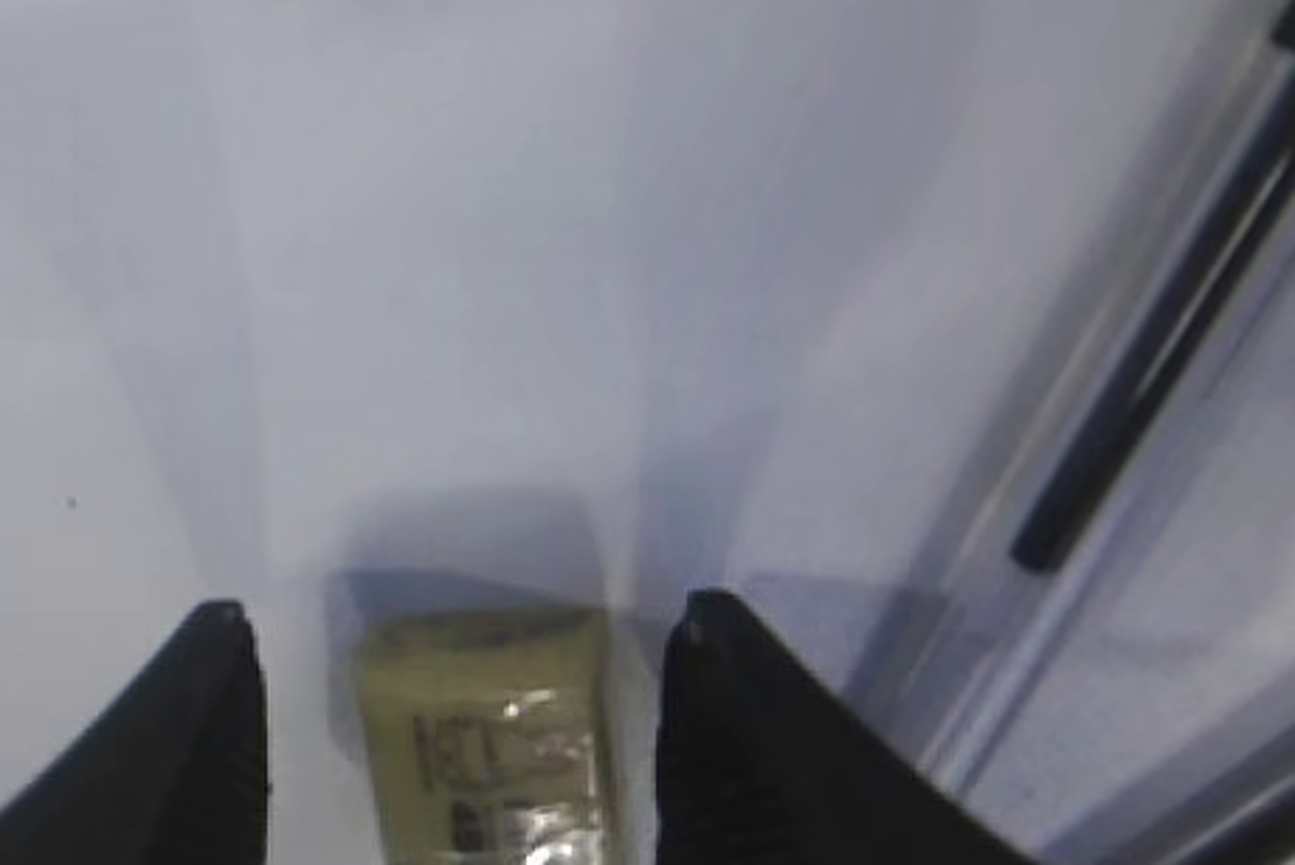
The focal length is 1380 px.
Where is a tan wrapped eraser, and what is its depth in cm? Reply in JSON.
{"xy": [499, 787], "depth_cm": 12.3}
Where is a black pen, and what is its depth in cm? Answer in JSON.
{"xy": [1178, 328], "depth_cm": 11.1}
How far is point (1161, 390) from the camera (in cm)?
11.3
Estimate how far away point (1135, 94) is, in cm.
10.5
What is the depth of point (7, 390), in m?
0.130
